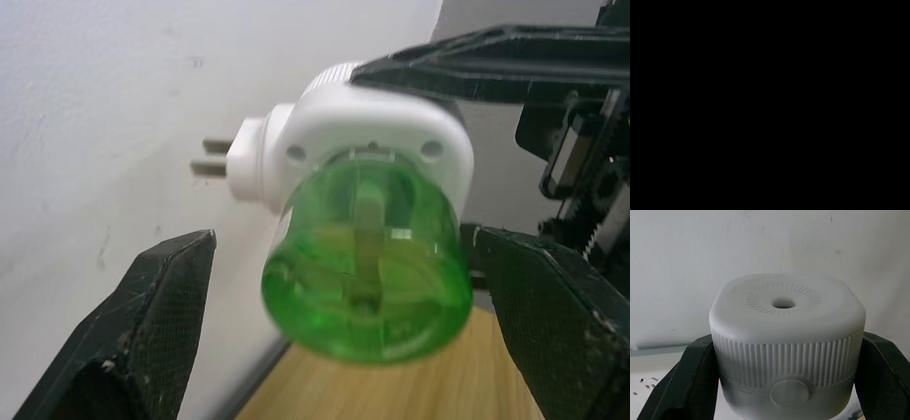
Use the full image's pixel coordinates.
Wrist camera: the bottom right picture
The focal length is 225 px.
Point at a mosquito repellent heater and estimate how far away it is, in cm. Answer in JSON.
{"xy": [787, 342], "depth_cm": 6.7}
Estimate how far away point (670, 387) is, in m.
0.062
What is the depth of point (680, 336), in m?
0.226
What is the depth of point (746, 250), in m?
0.175
